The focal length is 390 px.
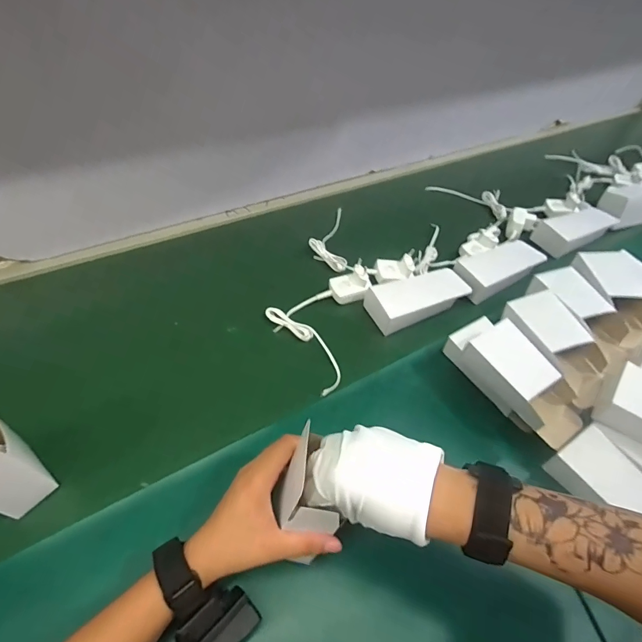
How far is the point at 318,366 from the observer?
593 millimetres

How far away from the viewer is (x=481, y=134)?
3.668 ft

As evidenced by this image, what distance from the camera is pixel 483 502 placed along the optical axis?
25.5cm

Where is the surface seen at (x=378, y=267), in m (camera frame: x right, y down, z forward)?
(0.091, -0.084, 0.613)

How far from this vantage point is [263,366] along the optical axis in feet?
1.946

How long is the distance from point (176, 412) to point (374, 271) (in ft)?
1.179

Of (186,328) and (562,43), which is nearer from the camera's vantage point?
(186,328)

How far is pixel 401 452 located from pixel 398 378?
0.223 meters

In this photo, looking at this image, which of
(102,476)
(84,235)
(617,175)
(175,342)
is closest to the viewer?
(102,476)

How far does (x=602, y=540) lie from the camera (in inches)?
9.08

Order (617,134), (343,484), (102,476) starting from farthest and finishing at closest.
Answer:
(617,134) > (102,476) > (343,484)

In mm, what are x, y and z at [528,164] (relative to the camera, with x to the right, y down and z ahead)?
(542, -407, 1013)

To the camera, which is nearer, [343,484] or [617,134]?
[343,484]

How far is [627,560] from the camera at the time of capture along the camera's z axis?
22.3cm

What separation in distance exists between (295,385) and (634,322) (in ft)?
1.585

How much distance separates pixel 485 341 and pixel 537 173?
0.771 metres

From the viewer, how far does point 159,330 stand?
545mm

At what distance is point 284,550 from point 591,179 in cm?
104.1

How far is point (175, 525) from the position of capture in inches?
15.93

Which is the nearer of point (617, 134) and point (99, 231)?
point (99, 231)

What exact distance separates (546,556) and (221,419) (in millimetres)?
440

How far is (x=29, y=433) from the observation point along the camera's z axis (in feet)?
1.436

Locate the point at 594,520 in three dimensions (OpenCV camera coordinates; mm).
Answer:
(168, 122, 239)
